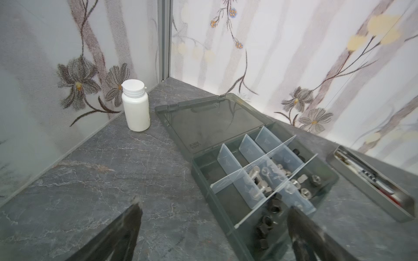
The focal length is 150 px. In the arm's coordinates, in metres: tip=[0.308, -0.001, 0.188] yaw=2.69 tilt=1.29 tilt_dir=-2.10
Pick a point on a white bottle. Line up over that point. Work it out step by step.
White bottle: pixel (135, 108)
Where the gripper would land: (180, 259)
Error right in the picture ≈ -0.135 m
Error up in the picture ≈ 0.216 m
Picture right, in the arm's axes = (cos(yaw), sin(yaw)) = (cos(2.69), sin(2.69)) = (-0.900, 0.436)
Picture up, in the arm's axes = (-sin(yaw), cos(yaw)) = (-0.436, -0.900)
Move = error right · picture right + error up · picture up = -0.135 · (-0.900, 0.436) + 0.216 · (-0.436, -0.900) = (0.027, -0.253) m
Goal = tip + move = (0.308, -0.001) + (0.027, -0.253) = (0.335, -0.254) m
Distance to move = √(0.027² + (-0.253)²) = 0.254 m
Lined up already (within 0.02 m)? 0.254 ≥ 0.02, so no
